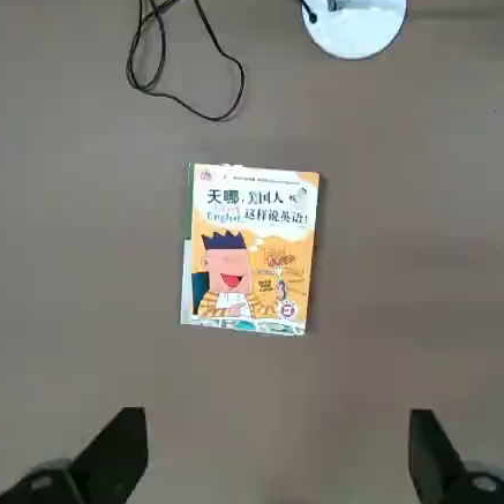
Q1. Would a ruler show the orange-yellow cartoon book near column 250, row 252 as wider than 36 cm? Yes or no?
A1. no

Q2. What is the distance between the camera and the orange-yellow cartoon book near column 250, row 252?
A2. 64.8 cm

